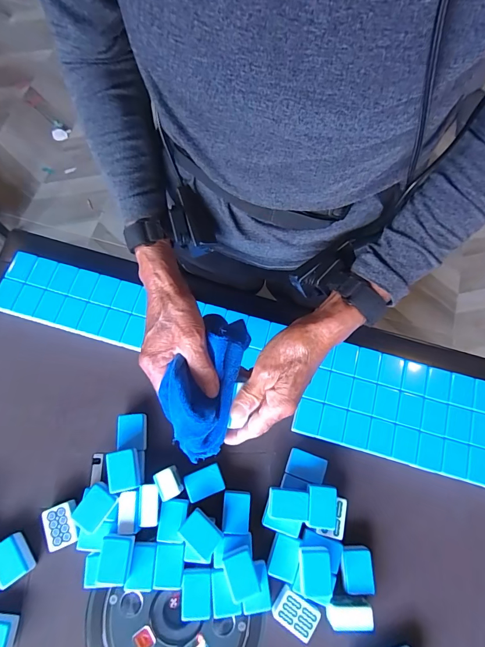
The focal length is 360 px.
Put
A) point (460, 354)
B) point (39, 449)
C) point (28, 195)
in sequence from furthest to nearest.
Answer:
point (28, 195) > point (460, 354) > point (39, 449)

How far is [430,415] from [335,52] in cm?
52.6

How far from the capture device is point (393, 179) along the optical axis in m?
0.343

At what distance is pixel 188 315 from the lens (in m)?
0.370

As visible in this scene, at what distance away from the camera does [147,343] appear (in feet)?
1.242

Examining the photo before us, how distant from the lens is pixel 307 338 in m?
0.345

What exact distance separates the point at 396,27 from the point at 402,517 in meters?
0.594

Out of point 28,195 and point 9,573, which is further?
point 28,195

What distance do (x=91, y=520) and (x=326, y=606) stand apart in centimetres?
33.5

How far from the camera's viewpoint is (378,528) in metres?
0.534

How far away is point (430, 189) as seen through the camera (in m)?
0.342

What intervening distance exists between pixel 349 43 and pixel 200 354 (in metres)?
0.272

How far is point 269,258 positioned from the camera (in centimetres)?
45.4

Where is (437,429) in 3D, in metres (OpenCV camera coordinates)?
(0.298, 0.162, 0.555)

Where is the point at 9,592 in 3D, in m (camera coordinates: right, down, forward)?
(-0.318, 0.367, 0.494)

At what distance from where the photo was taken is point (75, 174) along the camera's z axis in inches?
67.10

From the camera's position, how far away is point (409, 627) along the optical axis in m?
0.504

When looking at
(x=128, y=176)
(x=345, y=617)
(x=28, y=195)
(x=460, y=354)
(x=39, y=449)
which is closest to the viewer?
(x=128, y=176)

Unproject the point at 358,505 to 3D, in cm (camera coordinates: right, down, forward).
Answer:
(17.6, 27.5, 54.9)

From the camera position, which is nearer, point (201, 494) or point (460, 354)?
point (201, 494)

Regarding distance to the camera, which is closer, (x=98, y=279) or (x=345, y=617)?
(x=345, y=617)

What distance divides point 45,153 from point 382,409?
75.86 inches

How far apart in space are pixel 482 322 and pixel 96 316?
63.11 inches
